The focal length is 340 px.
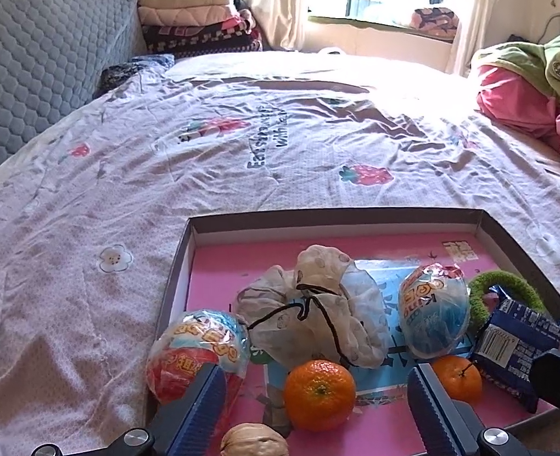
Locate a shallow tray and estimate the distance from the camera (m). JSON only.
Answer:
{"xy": [496, 228], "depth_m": 0.294}

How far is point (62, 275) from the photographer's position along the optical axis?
264 millimetres

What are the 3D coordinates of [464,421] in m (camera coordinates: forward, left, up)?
(0.070, -0.049, -0.051)

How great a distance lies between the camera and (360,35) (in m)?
2.423

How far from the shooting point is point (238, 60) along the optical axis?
130.1 centimetres

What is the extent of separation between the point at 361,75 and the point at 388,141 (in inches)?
22.03

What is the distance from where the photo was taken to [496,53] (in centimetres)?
81.6

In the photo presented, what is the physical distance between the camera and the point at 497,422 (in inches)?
5.95

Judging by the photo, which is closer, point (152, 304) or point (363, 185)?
point (152, 304)

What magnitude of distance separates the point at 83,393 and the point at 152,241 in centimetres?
15.8

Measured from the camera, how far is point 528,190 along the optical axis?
1.429ft

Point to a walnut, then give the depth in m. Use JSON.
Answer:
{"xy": [254, 449], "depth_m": 0.131}

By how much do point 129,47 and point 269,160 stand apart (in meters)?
1.340

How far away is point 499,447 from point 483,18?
318.5 centimetres

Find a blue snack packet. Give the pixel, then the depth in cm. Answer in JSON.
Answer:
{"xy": [518, 344], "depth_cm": 16.5}

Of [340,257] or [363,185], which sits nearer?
[340,257]

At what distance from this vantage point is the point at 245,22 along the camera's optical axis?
1619 millimetres

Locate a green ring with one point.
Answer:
(511, 284)

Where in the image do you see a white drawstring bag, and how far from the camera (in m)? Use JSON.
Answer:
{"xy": [320, 313], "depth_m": 0.187}

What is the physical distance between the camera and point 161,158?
0.453 metres

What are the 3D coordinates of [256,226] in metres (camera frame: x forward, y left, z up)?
(0.310, 0.022, 0.001)

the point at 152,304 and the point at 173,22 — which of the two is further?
the point at 173,22
